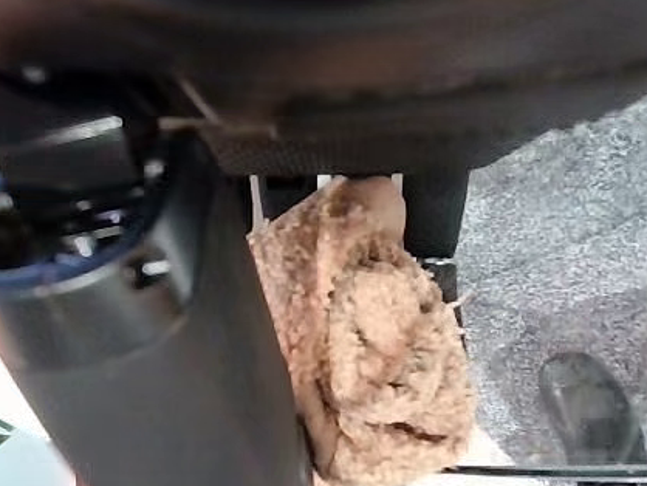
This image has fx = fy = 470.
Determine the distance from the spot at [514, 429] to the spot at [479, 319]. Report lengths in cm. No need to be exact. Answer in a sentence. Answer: The direct distance between the spot at [514, 429] and the spot at [479, 319] works out to 14 cm.
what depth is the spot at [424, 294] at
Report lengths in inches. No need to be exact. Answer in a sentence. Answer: The spot at [424, 294] appears at a camera distance of 3 in.
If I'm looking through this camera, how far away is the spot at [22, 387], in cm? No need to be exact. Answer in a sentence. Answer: The spot at [22, 387] lies at roughly 6 cm from the camera.
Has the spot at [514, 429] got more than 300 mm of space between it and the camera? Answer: yes
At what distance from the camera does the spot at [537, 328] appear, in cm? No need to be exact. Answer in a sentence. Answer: The camera is separated from the spot at [537, 328] by 55 cm.
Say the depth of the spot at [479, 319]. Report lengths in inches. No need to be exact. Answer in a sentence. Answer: The spot at [479, 319] appears at a camera distance of 23 in.
